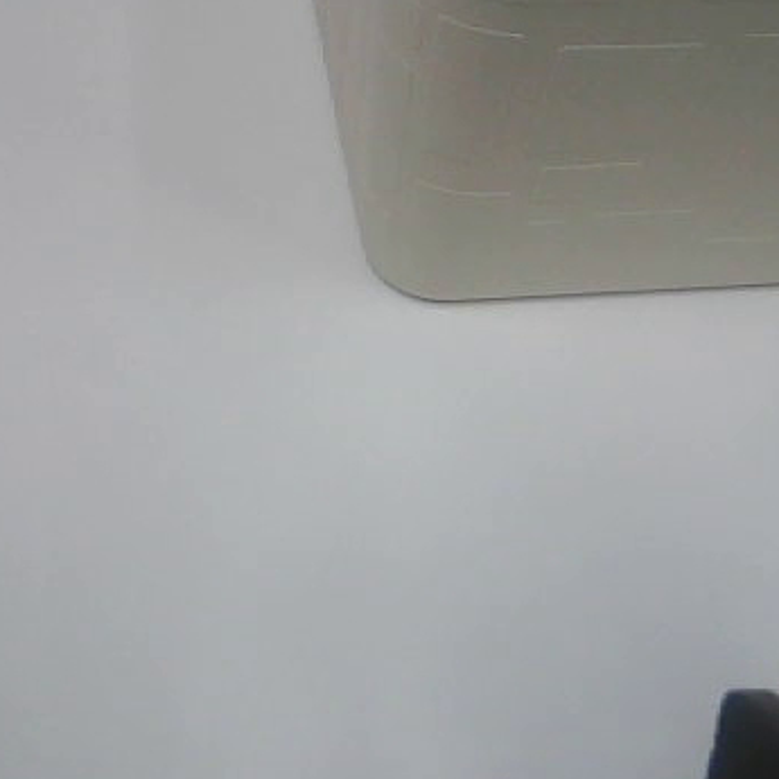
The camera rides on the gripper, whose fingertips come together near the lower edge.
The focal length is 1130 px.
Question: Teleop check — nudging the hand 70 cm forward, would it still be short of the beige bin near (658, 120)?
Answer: no

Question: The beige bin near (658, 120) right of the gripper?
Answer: yes

